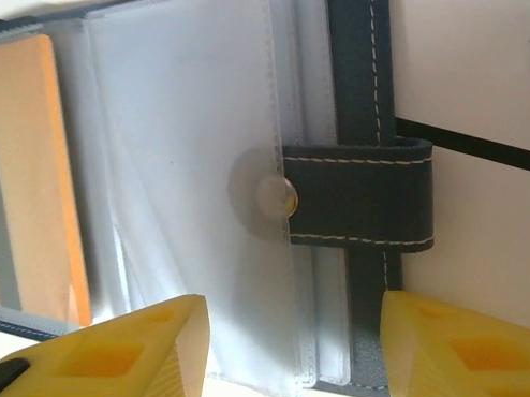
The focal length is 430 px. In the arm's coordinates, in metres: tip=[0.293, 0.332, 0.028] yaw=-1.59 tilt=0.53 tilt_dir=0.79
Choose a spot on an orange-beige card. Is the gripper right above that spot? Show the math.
Orange-beige card: pixel (33, 165)
Going straight down, the gripper lands at: (304, 303)
Gap right in the image ≈ -0.085 m
Gap up in the image ≈ 0.030 m
Image right, in the arm's axes = (cos(yaw), sin(yaw)) = (cos(-1.59), sin(-1.59)) = (-0.019, -1.000)
Image up, in the arm's axes = (-sin(yaw), cos(yaw)) = (1.000, -0.019)
Move = gap right * image right + gap up * image up = -0.085 * (-0.019, -1.000) + 0.030 * (1.000, -0.019) = (0.032, 0.084) m
Target = tip + move = (0.293, 0.332) + (0.032, 0.084) = (0.325, 0.416) m
Distance to move = sqrt(0.032^2 + 0.084^2) = 0.090 m
Lined up (within 0.02 m)? 0.090 >= 0.02, so no
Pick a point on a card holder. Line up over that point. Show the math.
Card holder: pixel (361, 58)
Going straight down, the gripper lands at: (304, 303)
Gap right in the image ≈ 0.013 m
Gap up in the image ≈ 0.055 m
Image right, in the arm's axes = (cos(yaw), sin(yaw)) = (cos(-1.59), sin(-1.59)) = (-0.019, -1.000)
Image up, in the arm's axes = (-sin(yaw), cos(yaw)) = (1.000, -0.019)
Move = gap right * image right + gap up * image up = 0.013 * (-0.019, -1.000) + 0.055 * (1.000, -0.019) = (0.055, -0.014) m
Target = tip + move = (0.293, 0.332) + (0.055, -0.014) = (0.348, 0.318) m
Distance to move = sqrt(0.055^2 + (-0.014)^2) = 0.057 m
Lined up before the move (within 0.02 m)? 0.057 >= 0.02, so no
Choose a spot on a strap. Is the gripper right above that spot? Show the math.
Strap: pixel (366, 195)
Going straight down, the gripper lands at: (304, 303)
Gap right in the image ≈ 0.015 m
Gap up in the image ≈ 0.027 m
Image right, in the arm's axes = (cos(yaw), sin(yaw)) = (cos(-1.59), sin(-1.59)) = (-0.019, -1.000)
Image up, in the arm's axes = (-sin(yaw), cos(yaw)) = (1.000, -0.019)
Move = gap right * image right + gap up * image up = 0.015 * (-0.019, -1.000) + 0.027 * (1.000, -0.019) = (0.027, -0.016) m
Target = tip + move = (0.293, 0.332) + (0.027, -0.016) = (0.320, 0.316) m
Distance to move = sqrt(0.027^2 + (-0.016)^2) = 0.031 m
Lined up (within 0.02 m)? 0.031 >= 0.02, so no
